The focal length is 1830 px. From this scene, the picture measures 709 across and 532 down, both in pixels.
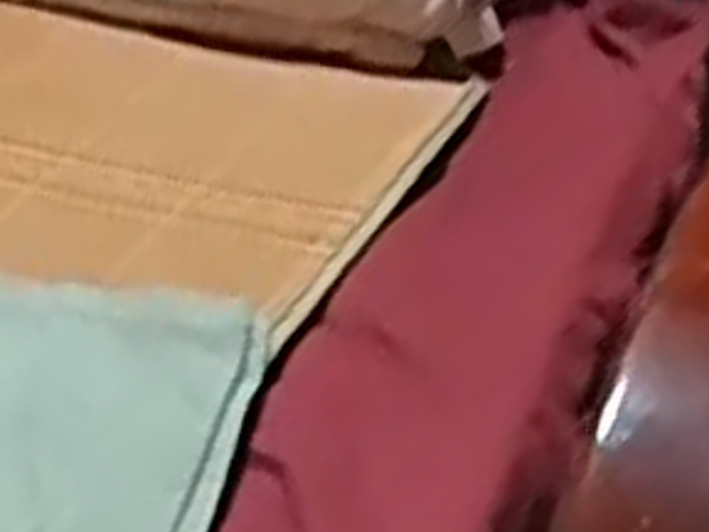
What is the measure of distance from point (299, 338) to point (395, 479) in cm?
6.9

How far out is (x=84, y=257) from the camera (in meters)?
0.79

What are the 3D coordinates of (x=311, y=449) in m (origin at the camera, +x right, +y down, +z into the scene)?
(-0.016, 0.067, 0.674)

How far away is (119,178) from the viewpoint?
32.39 inches

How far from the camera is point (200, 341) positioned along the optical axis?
0.68 metres

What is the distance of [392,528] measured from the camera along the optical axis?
657 millimetres

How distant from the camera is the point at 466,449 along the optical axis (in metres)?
0.71

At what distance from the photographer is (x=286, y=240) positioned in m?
0.78

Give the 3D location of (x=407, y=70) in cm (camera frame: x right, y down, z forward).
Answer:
(2.7, -10.1, 94.7)

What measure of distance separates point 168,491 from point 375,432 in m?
0.11

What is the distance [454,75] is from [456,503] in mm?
330

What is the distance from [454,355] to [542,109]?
225 mm

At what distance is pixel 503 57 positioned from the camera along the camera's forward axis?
3.182 ft

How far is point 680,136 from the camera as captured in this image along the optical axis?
0.95 meters

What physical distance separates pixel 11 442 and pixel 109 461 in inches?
1.52

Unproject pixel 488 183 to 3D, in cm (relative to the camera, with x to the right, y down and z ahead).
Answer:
(6.3, -3.9, 87.4)

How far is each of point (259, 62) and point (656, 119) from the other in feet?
0.68

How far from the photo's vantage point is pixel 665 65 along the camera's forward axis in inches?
39.87
